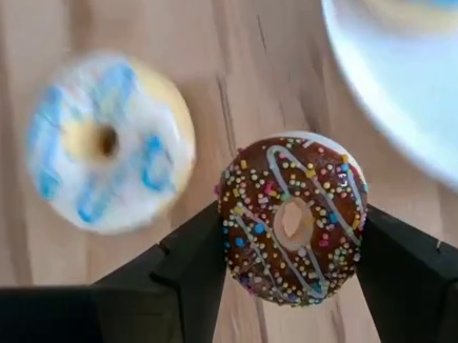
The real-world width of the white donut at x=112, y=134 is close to 8 centimeters.
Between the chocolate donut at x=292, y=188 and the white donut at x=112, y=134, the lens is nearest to the chocolate donut.
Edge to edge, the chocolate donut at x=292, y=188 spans 4 centimeters.
